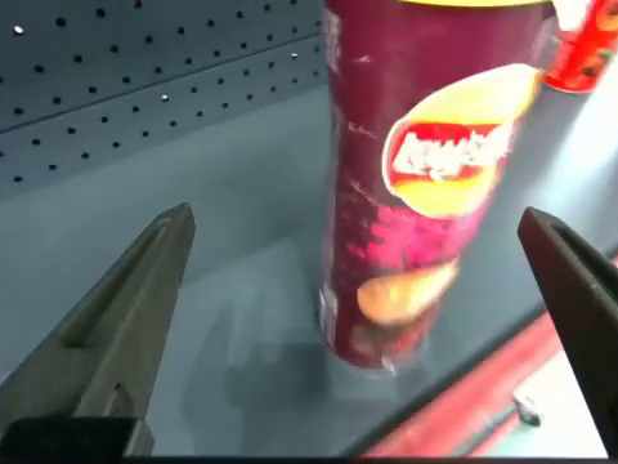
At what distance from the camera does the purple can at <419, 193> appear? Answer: 14.2cm.
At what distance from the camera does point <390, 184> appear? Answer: 14.3cm.
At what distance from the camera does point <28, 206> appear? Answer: 33.3cm.
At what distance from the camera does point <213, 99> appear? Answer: 38.5cm.
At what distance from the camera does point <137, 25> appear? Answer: 31.5cm.
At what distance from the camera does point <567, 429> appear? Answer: 21.8cm.
